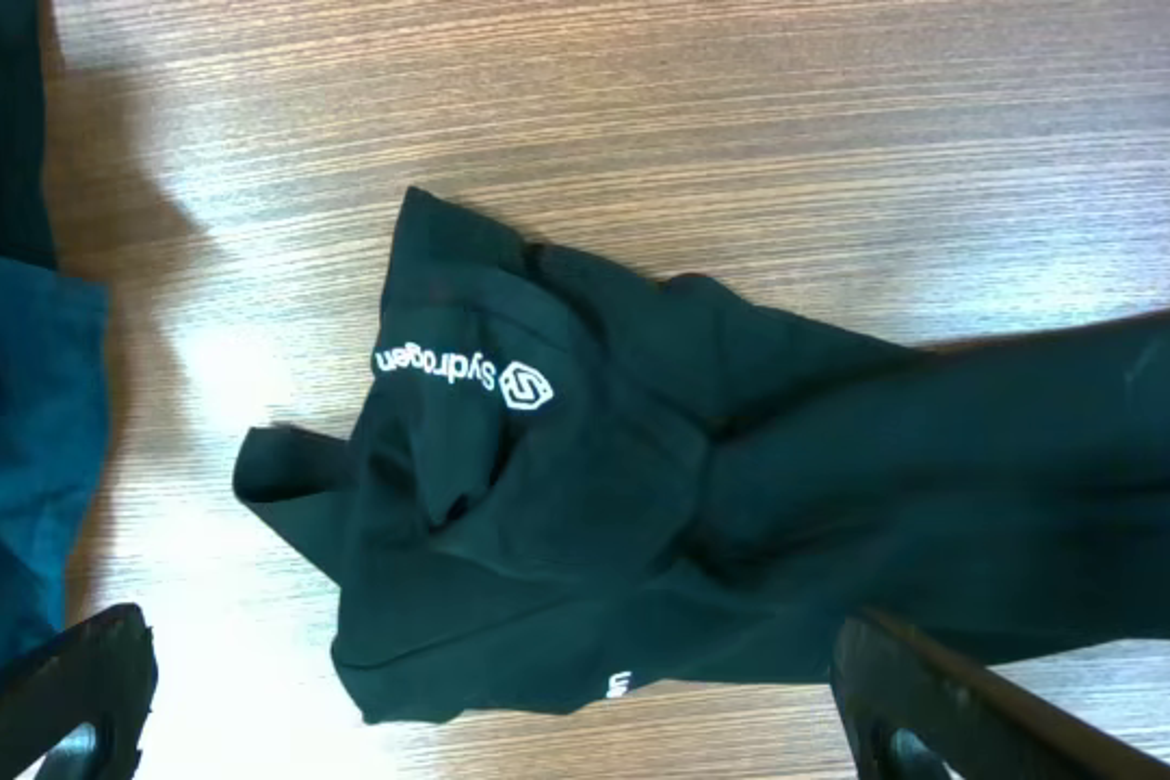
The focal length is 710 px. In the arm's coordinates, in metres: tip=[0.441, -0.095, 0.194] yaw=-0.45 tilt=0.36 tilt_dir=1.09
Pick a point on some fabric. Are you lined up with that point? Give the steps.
Fabric: at (655, 469)
Spot straight below the gripper: (491, 444)
Gap right in the picture ≈ 0.066 m
Gap up in the picture ≈ -0.016 m
Picture right, in the arm's axes = (cos(yaw), sin(yaw)) = (cos(-0.45), sin(-0.45)) = (0.900, -0.435)
Picture up, in the arm's axes = (-sin(yaw), cos(yaw)) = (0.435, 0.900)
Move = gap right * picture right + gap up * picture up = 0.066 * (0.900, -0.435) + (-0.016) * (0.435, 0.900) = (0.052, -0.043) m
Goal = tip + move = (0.441, -0.095) + (0.052, -0.043) = (0.493, -0.138) m
Distance to move = sqrt(0.052^2 + (-0.043)^2) = 0.067 m
Lined up (within 0.02 m)? 0.067 >= 0.02, so no
